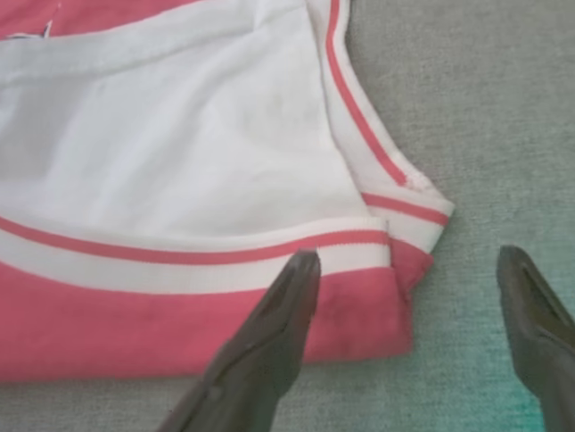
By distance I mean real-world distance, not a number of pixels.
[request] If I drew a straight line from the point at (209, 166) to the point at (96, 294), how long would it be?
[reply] 5.0 centimeters
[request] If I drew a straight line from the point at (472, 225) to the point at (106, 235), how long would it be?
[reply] 11.3 centimeters
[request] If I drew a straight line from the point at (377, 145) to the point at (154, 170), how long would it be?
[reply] 7.3 centimeters
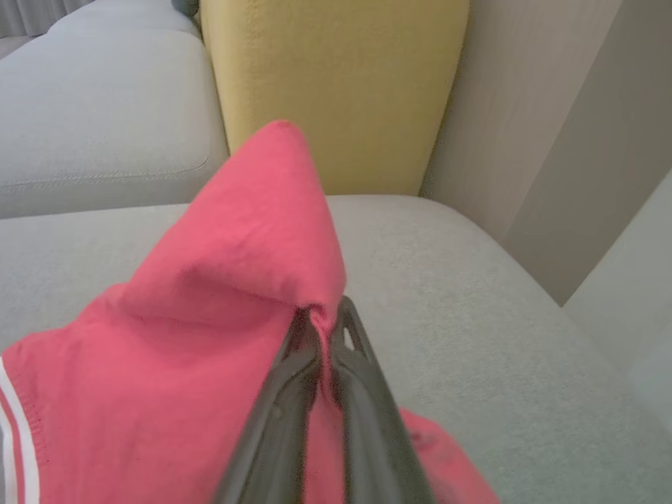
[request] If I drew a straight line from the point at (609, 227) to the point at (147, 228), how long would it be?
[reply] 64.3 centimeters
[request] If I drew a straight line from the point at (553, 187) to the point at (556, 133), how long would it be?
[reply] 7.8 centimeters
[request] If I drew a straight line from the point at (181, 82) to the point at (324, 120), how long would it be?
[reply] 54.8 centimeters
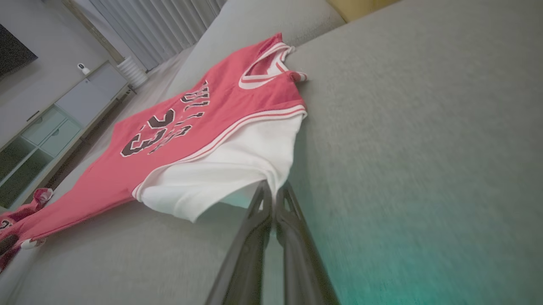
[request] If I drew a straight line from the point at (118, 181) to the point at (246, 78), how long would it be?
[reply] 19.1 centimeters
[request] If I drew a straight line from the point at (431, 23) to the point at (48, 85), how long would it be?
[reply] 333.3 centimeters
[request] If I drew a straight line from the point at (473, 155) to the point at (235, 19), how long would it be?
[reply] 91.0 centimeters
